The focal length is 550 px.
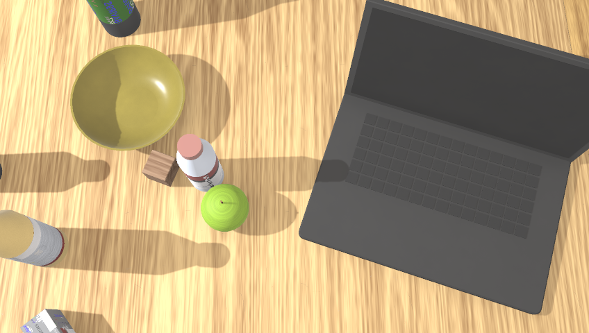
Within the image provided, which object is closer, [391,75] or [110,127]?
[391,75]

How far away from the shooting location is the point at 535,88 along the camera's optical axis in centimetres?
67.6

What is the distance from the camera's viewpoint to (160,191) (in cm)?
79.8

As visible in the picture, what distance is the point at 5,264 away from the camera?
769 mm

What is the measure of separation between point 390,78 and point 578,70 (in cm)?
23.1

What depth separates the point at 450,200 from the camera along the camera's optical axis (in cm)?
78.1

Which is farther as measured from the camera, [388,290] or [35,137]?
[35,137]

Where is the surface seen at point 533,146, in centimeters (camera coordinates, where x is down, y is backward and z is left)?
(-3.0, -79.0, -34.3)

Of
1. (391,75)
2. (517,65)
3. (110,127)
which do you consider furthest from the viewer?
(110,127)

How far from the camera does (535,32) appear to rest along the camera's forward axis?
34.20 inches

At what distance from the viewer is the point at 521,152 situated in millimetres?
801

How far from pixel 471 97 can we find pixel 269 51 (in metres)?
0.316

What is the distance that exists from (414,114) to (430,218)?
15.7 centimetres

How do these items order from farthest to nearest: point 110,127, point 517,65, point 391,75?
point 110,127 → point 391,75 → point 517,65

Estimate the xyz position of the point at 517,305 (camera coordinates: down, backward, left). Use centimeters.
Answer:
(18.8, -74.1, -30.1)

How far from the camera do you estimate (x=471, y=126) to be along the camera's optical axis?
796 millimetres

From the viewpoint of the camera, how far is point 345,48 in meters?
0.861

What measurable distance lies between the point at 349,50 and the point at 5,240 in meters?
0.547

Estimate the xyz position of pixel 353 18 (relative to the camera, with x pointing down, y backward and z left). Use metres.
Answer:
(-0.237, -0.876, -0.095)

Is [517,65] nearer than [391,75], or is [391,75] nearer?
[517,65]

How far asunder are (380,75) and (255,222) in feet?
0.889

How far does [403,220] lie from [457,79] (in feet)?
0.681

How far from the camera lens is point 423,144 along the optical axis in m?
0.804
